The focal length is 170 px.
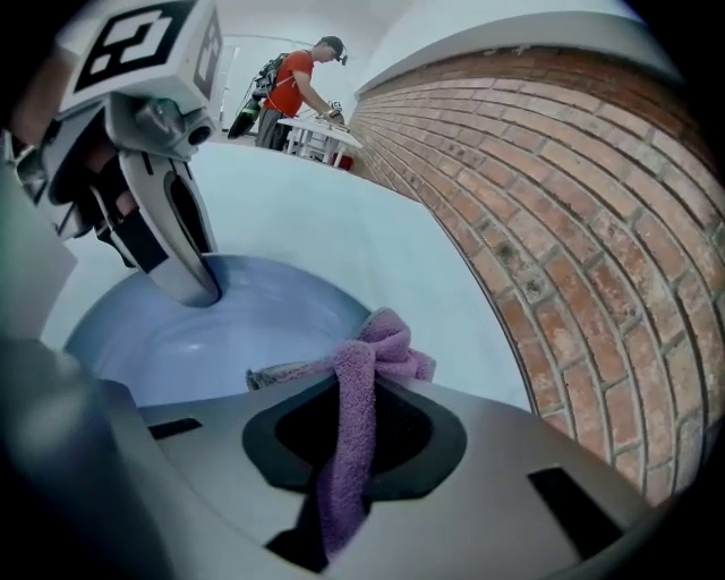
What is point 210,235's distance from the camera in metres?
0.11

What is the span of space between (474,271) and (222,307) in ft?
1.44

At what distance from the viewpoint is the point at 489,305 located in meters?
0.29

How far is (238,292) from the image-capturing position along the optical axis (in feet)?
0.41

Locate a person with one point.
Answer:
(297, 83)

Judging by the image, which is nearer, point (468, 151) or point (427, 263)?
point (427, 263)

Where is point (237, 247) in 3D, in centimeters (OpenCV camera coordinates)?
(-12.5, -4.0, 14.9)

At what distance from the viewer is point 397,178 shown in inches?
28.53

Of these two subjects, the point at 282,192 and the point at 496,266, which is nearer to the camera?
the point at 282,192

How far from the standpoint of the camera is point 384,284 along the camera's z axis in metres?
0.20

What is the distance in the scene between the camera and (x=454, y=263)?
323 millimetres

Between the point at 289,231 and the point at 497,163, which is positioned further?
the point at 497,163

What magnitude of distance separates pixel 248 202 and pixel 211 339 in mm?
182

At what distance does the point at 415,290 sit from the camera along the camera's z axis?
0.22 metres

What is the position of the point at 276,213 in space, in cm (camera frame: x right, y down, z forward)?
(-11.1, -9.7, 20.3)

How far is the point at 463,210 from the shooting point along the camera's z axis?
0.39 metres

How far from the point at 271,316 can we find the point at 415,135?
93.1cm

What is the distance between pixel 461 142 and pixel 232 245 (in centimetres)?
65.2
